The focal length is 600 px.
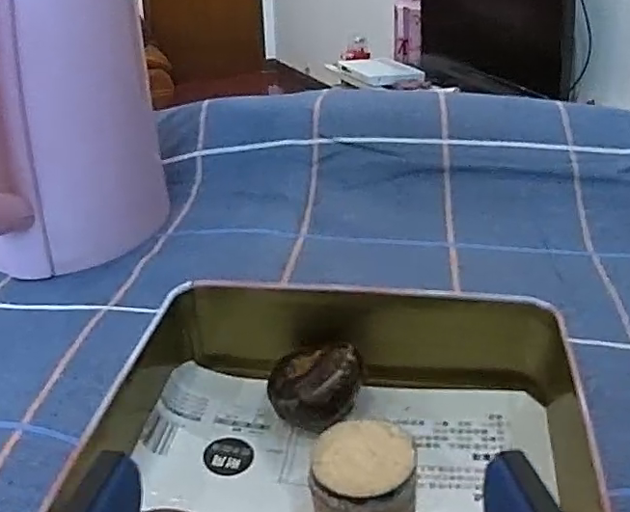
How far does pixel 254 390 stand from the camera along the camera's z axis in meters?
0.24

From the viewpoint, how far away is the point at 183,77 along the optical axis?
4.11 meters

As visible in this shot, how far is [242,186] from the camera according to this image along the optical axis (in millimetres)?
410

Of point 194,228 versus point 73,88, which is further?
point 194,228

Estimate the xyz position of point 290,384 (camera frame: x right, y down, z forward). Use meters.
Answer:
(-0.009, 0.046, 0.209)

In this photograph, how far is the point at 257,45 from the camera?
423.5cm

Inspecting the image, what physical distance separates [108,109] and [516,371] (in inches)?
10.14

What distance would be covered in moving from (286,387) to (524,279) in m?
0.16

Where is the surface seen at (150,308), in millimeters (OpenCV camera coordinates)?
(-85, 26, 294)

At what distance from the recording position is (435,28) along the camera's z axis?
198.5cm

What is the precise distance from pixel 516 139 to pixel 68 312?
304mm

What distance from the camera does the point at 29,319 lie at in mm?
290

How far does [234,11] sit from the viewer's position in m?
4.05

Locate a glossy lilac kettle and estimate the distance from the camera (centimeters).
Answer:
(38, 86), 28.3 centimeters

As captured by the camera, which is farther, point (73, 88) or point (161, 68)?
point (161, 68)

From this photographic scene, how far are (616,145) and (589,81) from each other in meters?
1.41

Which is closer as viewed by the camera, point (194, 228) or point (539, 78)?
point (194, 228)

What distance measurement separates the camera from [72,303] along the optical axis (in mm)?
303
